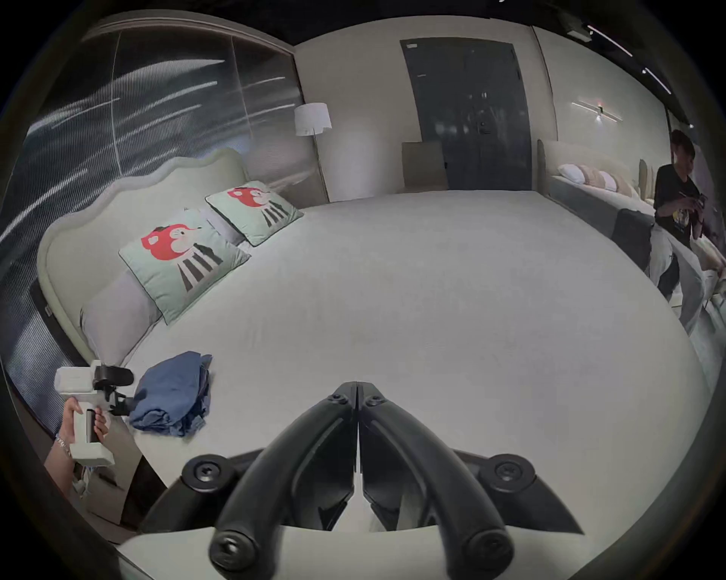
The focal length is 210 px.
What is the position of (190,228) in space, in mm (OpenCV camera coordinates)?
(-670, -245, 637)

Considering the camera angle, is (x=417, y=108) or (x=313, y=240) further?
(x=417, y=108)

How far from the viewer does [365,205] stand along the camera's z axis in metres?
1.082

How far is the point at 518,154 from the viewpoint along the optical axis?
73.56 inches

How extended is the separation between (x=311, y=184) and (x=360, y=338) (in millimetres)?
2484

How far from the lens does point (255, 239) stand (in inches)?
35.93

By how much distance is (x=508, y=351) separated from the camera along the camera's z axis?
25.3cm

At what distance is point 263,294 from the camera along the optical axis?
522mm

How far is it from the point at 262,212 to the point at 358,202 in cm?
54.2

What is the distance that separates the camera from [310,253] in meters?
0.667

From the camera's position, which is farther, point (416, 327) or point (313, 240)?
point (313, 240)

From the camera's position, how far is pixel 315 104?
4.923ft

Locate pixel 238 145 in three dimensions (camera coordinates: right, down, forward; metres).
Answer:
(-0.979, -1.146, 1.254)

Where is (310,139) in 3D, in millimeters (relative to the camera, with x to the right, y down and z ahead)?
(-692, -2000, 2332)

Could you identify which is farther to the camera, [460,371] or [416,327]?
[416,327]

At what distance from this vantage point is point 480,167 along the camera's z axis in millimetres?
2136

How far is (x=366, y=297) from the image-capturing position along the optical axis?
0.425 m

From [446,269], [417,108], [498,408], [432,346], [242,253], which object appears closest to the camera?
[498,408]

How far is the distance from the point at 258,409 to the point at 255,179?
5.865 ft

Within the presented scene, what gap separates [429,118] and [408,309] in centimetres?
269.4

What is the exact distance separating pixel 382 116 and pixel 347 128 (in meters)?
0.467

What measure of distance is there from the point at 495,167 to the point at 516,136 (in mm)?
547

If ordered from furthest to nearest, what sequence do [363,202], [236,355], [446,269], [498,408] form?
[363,202] → [446,269] → [236,355] → [498,408]
